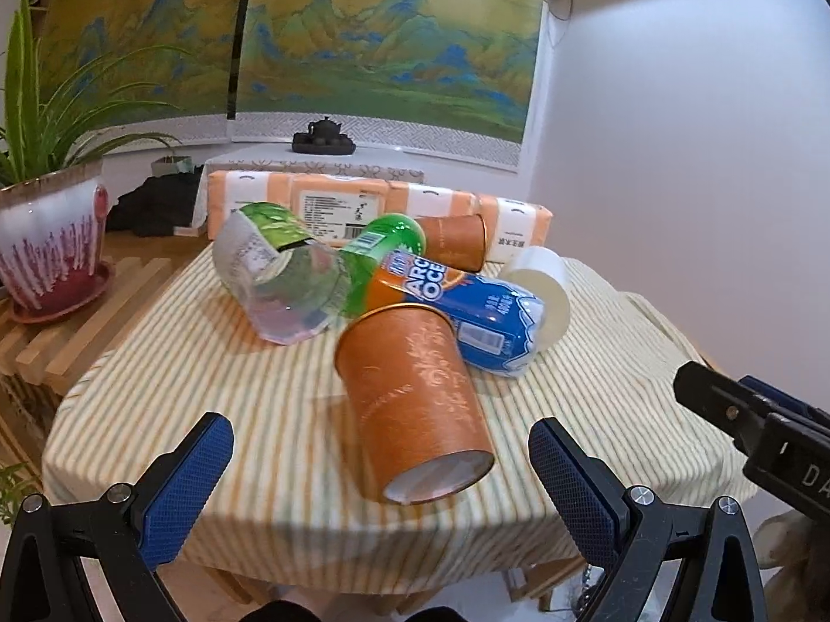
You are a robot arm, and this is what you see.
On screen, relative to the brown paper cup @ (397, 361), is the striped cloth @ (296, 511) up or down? Down.
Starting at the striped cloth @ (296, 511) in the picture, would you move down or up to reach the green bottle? Up.
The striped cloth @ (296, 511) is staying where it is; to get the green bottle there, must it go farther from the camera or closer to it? Closer.
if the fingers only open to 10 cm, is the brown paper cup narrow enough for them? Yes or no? Yes.
